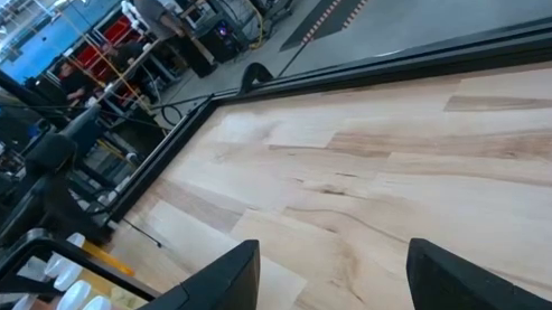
Relative move from jaws to the white cap at pixel (76,293), in millimetres? Leave out the unit. Use signs: + is left and up and forward.
=> [170, -102, 119]
